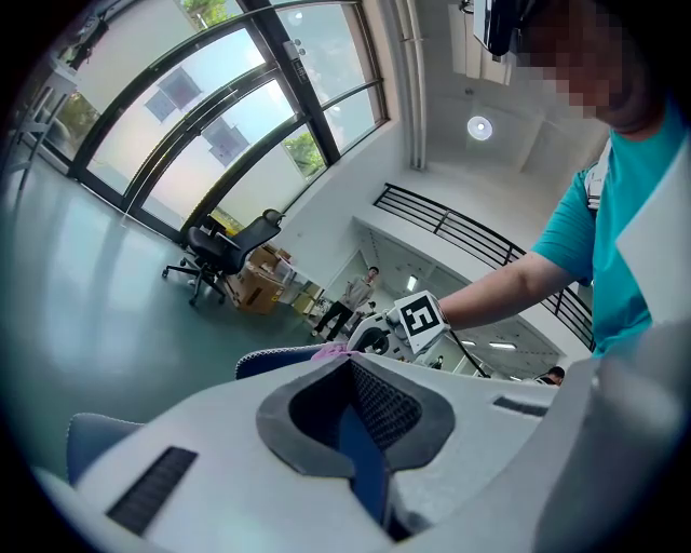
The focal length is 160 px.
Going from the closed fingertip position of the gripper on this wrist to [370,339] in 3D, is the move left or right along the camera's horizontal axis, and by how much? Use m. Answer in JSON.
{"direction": "right", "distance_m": 0.040}

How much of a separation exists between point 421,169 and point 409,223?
6.659ft

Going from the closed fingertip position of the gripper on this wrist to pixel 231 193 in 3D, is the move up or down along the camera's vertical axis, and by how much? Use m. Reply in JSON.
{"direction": "up", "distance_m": 1.189}

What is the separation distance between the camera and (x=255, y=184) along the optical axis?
2.029m

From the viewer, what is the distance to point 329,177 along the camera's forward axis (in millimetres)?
2620

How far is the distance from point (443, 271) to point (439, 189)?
6.681ft

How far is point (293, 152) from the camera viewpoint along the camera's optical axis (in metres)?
2.153

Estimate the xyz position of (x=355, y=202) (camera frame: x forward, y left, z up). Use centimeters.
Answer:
(342.5, -18.2, 161.1)

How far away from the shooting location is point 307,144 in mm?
2217

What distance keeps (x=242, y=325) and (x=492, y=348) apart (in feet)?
24.139

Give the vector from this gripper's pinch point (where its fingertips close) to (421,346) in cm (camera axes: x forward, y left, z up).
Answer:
(12.2, -10.9, -5.9)

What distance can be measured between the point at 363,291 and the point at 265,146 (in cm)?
275.1

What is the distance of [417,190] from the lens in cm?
355.7

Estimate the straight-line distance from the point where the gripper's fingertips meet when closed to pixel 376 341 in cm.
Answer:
23.0

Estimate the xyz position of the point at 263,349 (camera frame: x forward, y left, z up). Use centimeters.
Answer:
(145.7, 84.5, -75.5)

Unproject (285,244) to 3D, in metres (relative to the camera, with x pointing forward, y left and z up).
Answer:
(2.716, 1.084, 0.532)

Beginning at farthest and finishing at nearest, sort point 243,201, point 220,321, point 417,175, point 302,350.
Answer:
point 417,175
point 243,201
point 220,321
point 302,350

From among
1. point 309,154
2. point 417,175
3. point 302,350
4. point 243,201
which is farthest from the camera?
point 417,175

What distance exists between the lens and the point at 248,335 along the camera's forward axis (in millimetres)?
1460

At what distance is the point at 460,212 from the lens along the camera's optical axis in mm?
3085

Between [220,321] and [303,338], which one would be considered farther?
[303,338]

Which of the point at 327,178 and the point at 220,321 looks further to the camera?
the point at 327,178

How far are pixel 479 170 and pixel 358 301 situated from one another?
4.713 meters

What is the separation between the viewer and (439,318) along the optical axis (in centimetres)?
23.2

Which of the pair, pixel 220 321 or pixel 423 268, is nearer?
pixel 220 321

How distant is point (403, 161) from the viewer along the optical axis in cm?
375.3

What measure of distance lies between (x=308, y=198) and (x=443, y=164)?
3.813 metres
